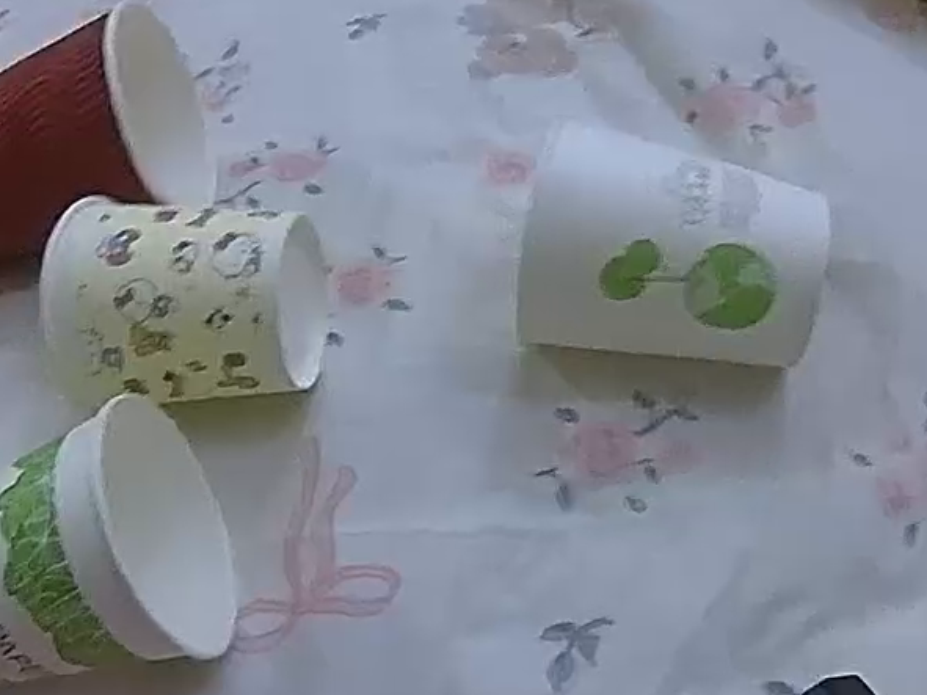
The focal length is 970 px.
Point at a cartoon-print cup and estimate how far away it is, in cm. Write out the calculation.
Position in the image: (651, 250)
Opposite edges: (658, 353), (691, 153)
Apparent size = √((691 − 658)² + (353 − 153)²) = 203 px
Real size ≈ 5.6 cm
Depth = focal length × real size ÷ apparent size = 970 × 5.6 ÷ 203 = 26.8 cm
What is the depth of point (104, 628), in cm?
22.0
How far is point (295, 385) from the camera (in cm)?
28.0
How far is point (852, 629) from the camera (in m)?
0.224
